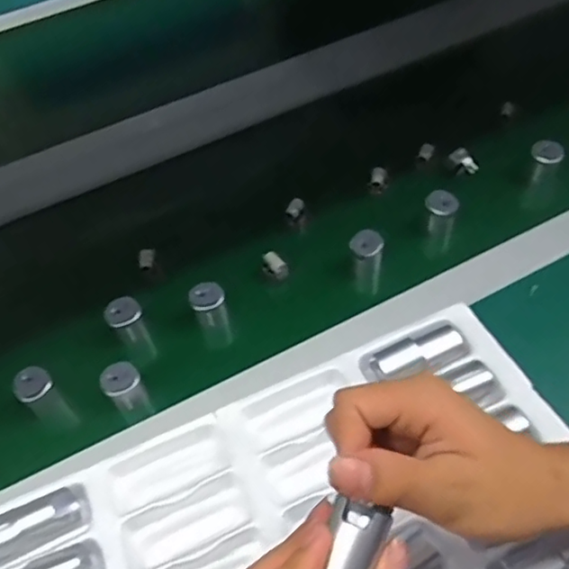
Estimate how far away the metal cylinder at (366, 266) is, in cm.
59.5
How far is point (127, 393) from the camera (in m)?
0.51
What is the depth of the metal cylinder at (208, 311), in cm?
56.7
